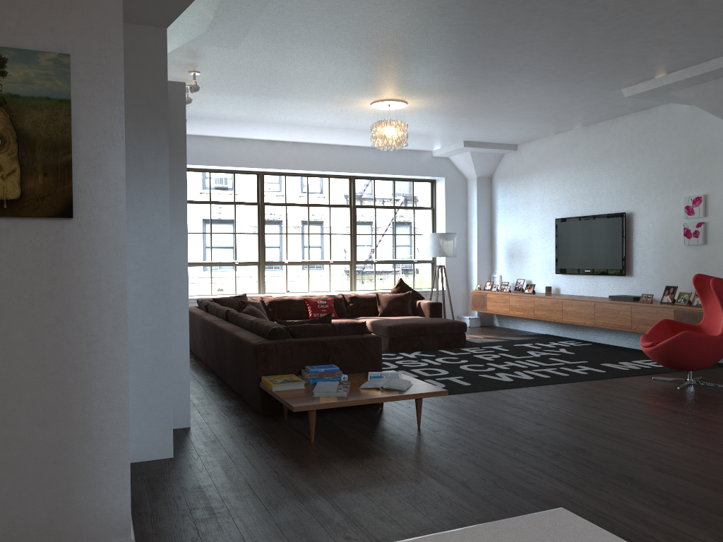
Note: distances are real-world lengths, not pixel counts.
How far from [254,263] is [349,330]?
16.3 feet

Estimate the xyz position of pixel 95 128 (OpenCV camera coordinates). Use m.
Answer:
(-1.00, -0.54, 2.36)

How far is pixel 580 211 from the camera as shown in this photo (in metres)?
8.83

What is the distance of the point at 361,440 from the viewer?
4.04 m

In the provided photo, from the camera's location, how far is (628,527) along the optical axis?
2716 mm

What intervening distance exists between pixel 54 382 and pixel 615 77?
5962mm

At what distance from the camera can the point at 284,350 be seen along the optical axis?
4720 millimetres

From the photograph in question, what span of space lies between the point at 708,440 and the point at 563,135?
6.03m

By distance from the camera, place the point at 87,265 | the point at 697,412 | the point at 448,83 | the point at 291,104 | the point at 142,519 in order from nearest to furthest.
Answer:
the point at 87,265
the point at 142,519
the point at 697,412
the point at 448,83
the point at 291,104

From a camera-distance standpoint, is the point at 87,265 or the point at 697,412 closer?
the point at 87,265

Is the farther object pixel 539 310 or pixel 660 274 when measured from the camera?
pixel 539 310

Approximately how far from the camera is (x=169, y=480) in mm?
3338

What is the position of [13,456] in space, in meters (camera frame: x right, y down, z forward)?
(-1.27, 0.68, 2.27)

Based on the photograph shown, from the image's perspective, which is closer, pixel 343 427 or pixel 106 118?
pixel 106 118

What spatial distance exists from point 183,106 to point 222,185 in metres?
5.37

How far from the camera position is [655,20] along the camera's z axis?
4828 millimetres

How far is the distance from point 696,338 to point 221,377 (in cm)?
431

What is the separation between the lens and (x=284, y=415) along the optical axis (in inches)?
180

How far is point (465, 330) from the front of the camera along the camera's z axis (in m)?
8.19

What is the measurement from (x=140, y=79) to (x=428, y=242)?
695 cm

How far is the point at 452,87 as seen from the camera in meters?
6.66

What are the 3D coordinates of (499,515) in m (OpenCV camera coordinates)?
(0.63, 1.11, 2.85)

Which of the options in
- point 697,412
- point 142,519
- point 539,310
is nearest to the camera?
point 142,519
